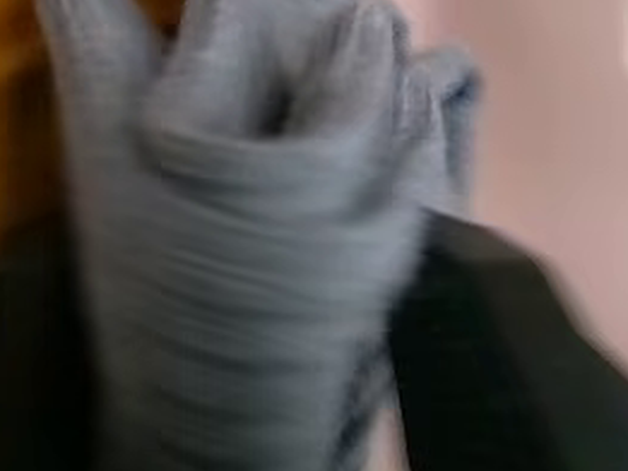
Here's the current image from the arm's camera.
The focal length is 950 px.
Input: How far does pixel (160, 87) lie from the point of view of this shot (mm)?
Output: 71
Input: From this vantage point, how far off is pixel (304, 90) (mm)?
Output: 80
Input: Are the camera and pixel (249, 34) separated by more than 50 millimeters? (yes/no)
Output: Yes
Input: camera to pixel (155, 198) distance pls
(Unit: mm)
Output: 67
Input: Between pixel (234, 94) and pixel (249, 34), what's the distance (mm)?
Output: 8
